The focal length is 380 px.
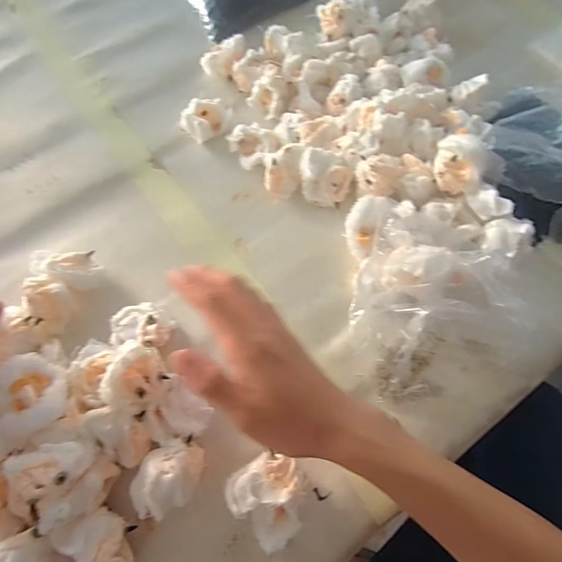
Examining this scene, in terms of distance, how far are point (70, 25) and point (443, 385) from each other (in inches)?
29.41

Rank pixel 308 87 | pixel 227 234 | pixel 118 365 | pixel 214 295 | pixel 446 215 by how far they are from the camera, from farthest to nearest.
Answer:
pixel 308 87, pixel 227 234, pixel 446 215, pixel 118 365, pixel 214 295

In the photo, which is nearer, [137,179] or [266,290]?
[266,290]

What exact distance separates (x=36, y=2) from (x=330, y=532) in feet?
2.830

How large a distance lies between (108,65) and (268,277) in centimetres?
42.5

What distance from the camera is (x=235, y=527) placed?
12.11 inches

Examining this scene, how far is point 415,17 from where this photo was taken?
1.814 ft

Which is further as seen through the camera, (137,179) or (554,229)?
(137,179)

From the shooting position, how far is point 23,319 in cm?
36.4

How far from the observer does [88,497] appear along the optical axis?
11.10 inches

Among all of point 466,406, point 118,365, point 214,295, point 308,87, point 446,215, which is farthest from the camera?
point 308,87

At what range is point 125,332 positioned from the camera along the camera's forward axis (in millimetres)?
356

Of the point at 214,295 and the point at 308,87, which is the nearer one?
the point at 214,295

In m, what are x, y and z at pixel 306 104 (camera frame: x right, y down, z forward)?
(0.031, -0.222, 0.488)

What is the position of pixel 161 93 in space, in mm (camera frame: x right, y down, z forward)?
(-171, -266, 544)

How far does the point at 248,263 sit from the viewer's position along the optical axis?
0.421 meters

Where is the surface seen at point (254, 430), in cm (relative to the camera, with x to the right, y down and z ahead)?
(-1.8, 9.6, 24.2)

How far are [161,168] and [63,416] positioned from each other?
315 millimetres

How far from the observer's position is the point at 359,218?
397mm

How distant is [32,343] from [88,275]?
8.4 cm

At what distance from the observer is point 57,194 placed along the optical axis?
18.58 inches

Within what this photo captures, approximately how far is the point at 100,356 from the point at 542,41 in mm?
697

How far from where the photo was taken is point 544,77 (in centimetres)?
52.0
